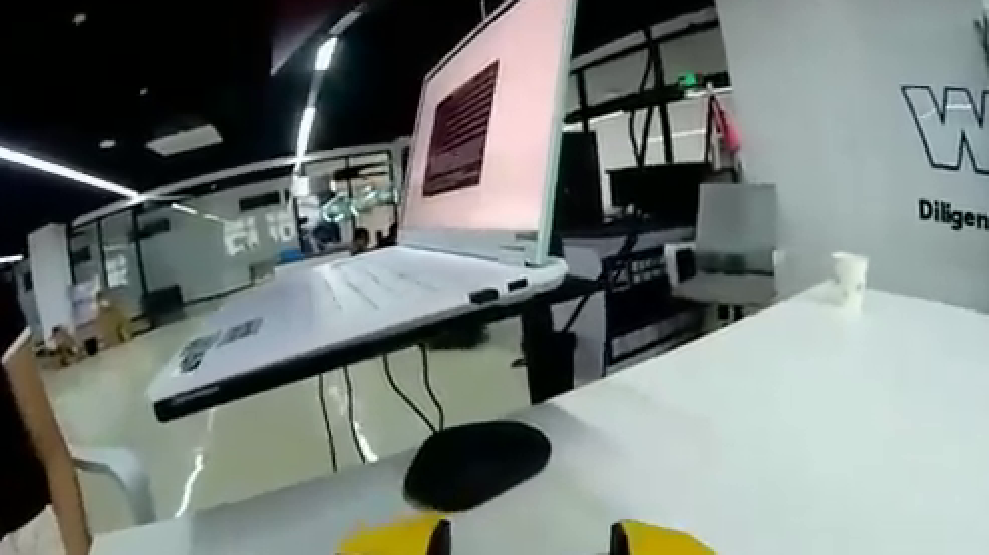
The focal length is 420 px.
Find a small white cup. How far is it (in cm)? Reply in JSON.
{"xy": [847, 265], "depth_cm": 51.7}
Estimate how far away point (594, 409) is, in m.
0.353
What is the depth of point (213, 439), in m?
2.102
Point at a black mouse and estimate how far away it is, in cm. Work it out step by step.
Position in the image: (464, 465)
Endpoints: (406, 477), (549, 453)
Size in pixels = sqrt((549 - 406)**2 + (477 - 453)**2) = 145 px
Physical size ~ 9.6 cm
Distance from the camera = focal length * physical size / size in pixels = 420 * 9.6 / 145 = 27.8 cm
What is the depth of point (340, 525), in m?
0.229
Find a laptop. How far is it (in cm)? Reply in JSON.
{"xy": [490, 109], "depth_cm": 31.6}
